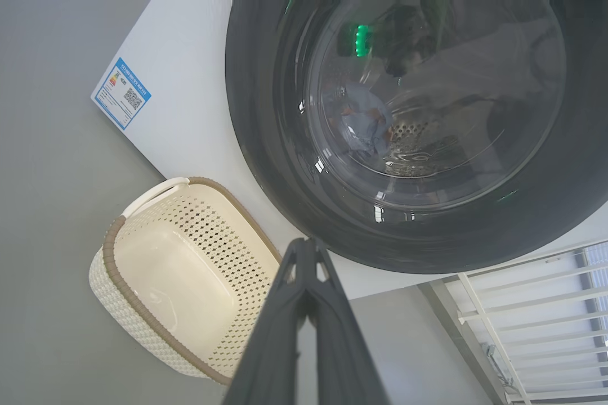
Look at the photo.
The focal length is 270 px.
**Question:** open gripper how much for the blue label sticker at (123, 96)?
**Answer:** 7.0 centimeters

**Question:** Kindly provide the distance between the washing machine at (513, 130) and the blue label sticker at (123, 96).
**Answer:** 54.2 centimeters

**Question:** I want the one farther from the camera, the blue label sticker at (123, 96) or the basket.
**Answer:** The basket

